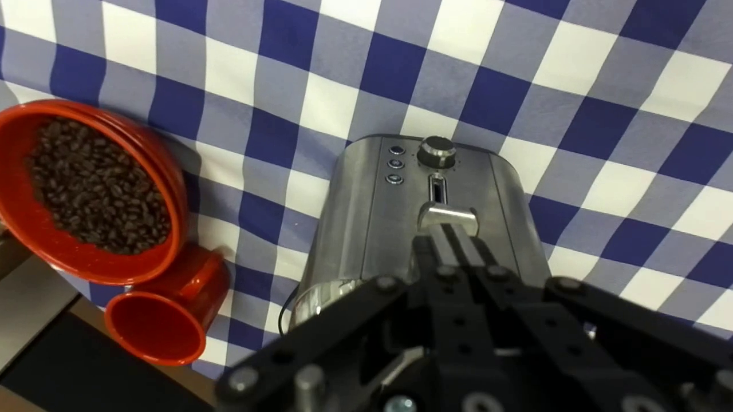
Input: Does this frame include the red mug? (Y/N)
Output: Y
